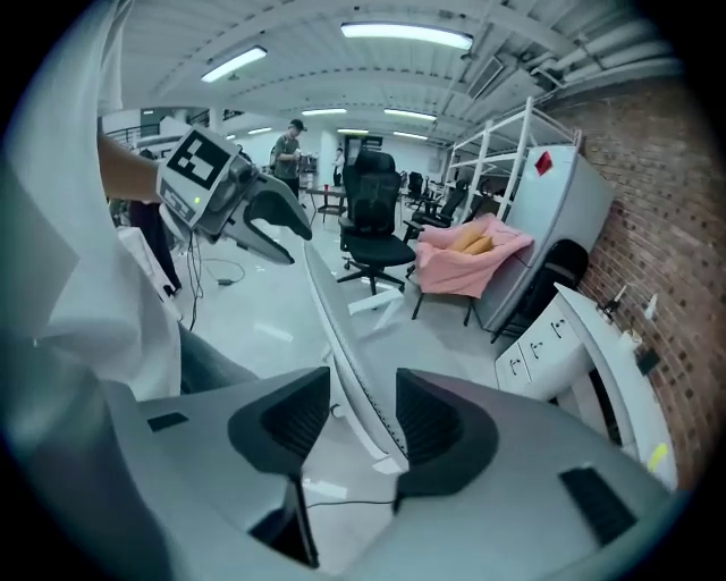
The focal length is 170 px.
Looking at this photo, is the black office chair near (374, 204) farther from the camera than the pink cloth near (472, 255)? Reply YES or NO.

YES

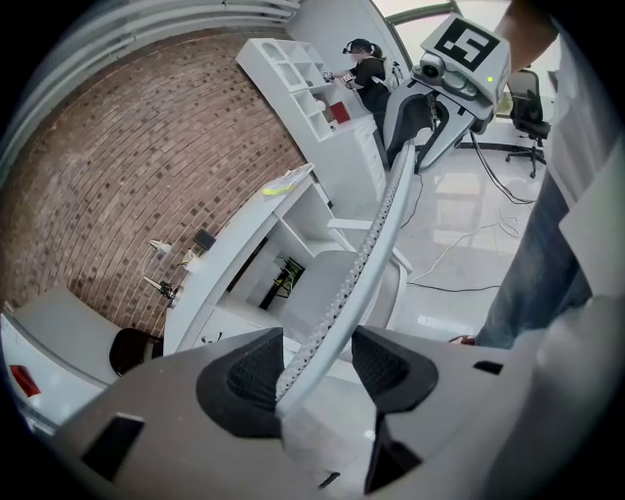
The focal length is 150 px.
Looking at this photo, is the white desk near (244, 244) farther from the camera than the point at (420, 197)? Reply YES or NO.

NO

